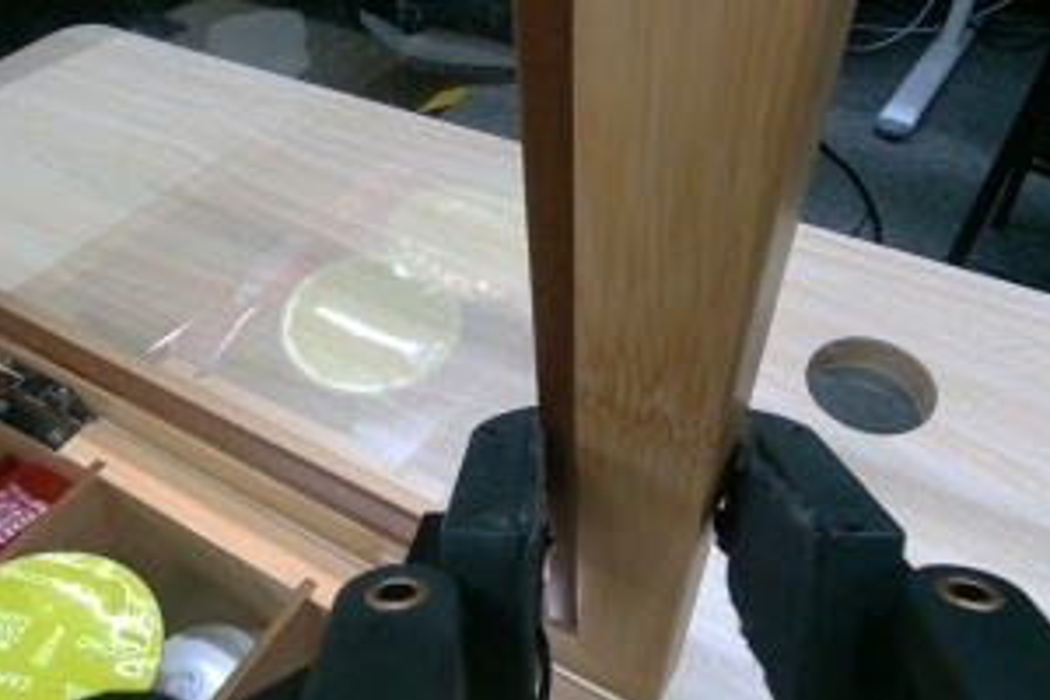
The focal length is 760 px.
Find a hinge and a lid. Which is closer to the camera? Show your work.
Hinge: at (36, 407), depth ≈ 20.5 cm
Lid: at (211, 236), depth ≈ 36.2 cm
Depths: 20.5 < 36.2
Closer: hinge
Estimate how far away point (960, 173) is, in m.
1.40
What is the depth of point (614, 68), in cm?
6.0
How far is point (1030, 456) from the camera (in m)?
0.28
